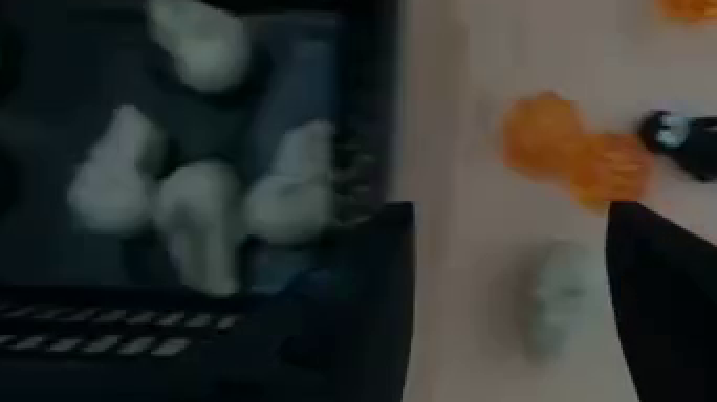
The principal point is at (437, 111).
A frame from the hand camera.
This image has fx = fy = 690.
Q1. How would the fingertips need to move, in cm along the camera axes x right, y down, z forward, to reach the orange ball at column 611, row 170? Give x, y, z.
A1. 3.7, -0.2, 8.4

